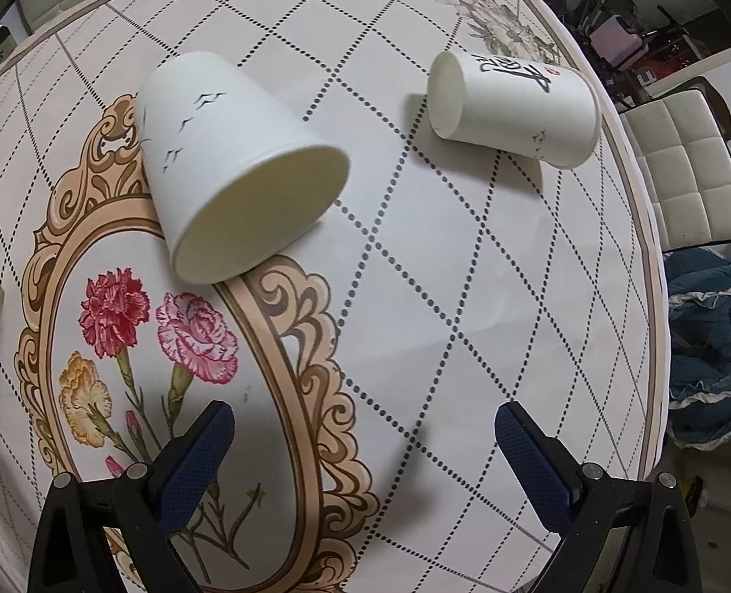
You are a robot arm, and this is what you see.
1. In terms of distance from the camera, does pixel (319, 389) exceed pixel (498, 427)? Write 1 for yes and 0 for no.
1
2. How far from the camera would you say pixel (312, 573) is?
132 mm.
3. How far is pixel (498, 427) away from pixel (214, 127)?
147 mm.
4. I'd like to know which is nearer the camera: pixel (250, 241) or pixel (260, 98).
Pixel (260, 98).
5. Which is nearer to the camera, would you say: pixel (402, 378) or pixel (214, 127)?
Pixel (214, 127).
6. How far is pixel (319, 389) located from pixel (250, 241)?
75 mm.
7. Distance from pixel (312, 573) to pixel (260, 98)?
239 mm.
